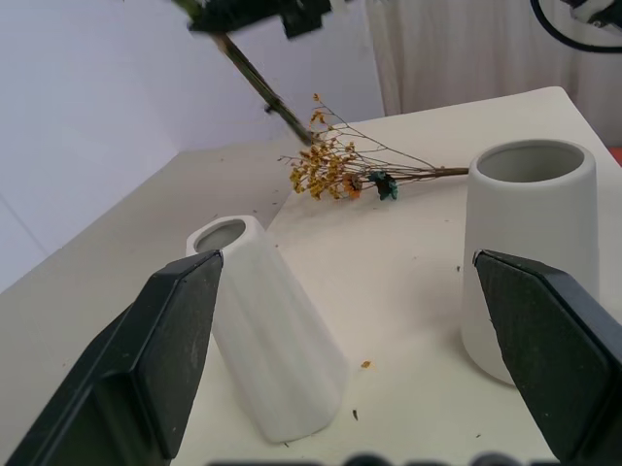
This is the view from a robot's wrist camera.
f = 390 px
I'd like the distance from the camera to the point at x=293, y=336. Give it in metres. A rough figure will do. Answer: The point at x=293, y=336 sits about 0.22 m away.
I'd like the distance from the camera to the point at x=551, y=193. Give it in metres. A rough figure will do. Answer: The point at x=551, y=193 sits about 0.17 m away.
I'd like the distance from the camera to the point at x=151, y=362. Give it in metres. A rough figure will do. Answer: The point at x=151, y=362 sits about 0.06 m away.
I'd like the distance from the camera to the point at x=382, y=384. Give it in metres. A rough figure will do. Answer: The point at x=382, y=384 sits about 0.25 m away.
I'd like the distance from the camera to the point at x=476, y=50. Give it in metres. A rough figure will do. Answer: The point at x=476, y=50 sits about 1.09 m away.
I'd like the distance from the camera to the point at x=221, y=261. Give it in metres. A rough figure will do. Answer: The point at x=221, y=261 sits about 0.10 m away.
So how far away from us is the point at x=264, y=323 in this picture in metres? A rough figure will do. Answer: It's roughly 0.21 m from the lens.
